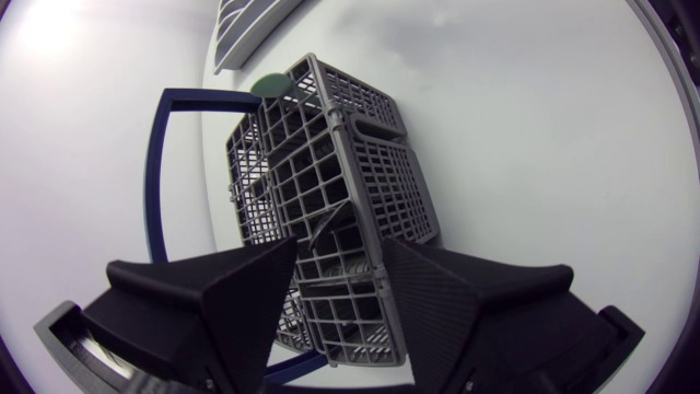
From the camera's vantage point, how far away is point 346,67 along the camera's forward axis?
11.52 inches

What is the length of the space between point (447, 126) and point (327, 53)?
19.9cm

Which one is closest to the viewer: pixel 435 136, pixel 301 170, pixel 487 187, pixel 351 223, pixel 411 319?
pixel 411 319

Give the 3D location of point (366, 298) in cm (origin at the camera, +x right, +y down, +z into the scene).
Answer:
(1.7, 7.3, 13.8)

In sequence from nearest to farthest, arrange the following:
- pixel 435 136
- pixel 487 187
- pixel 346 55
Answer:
pixel 487 187
pixel 435 136
pixel 346 55

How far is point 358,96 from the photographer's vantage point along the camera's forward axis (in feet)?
0.638

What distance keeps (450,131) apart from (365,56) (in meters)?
0.139

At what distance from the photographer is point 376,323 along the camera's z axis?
0.131 metres

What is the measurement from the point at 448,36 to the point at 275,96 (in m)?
0.183

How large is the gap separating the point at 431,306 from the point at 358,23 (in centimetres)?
32.3

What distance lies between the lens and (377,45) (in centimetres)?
26.1

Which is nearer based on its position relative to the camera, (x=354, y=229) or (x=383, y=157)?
(x=354, y=229)

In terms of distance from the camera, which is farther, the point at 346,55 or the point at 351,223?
the point at 346,55

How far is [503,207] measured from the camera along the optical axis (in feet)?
0.593

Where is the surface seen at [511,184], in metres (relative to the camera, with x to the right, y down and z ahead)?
(0.148, 0.005, 0.177)

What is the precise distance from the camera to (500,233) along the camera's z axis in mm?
182

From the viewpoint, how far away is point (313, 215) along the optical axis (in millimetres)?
161

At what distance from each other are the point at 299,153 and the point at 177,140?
611 mm

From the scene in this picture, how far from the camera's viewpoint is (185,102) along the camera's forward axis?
0.149 metres

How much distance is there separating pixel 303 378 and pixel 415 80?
20.79 inches

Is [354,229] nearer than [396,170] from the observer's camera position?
Yes

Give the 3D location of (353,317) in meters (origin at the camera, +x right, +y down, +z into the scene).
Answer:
(0.009, 0.089, 0.141)

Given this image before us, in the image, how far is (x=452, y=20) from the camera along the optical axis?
0.200 metres
